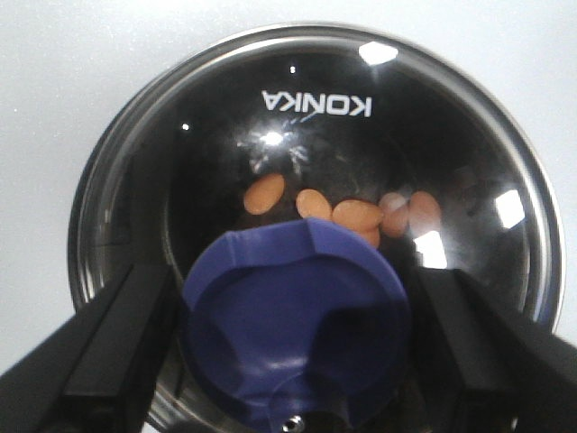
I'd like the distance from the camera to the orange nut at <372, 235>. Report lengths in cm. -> 22.6 cm.
